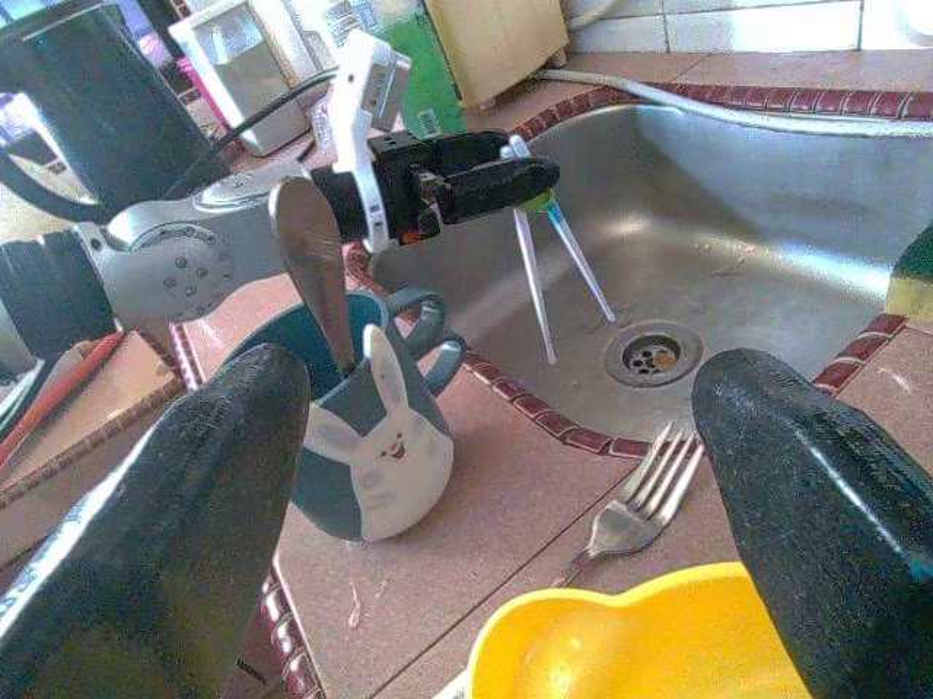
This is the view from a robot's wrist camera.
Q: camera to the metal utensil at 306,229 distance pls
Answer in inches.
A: around 6.6in
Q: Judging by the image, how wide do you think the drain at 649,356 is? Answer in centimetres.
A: around 8.3cm
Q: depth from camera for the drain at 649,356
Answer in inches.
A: around 20.9in
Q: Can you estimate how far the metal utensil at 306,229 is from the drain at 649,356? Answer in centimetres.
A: around 42.2cm
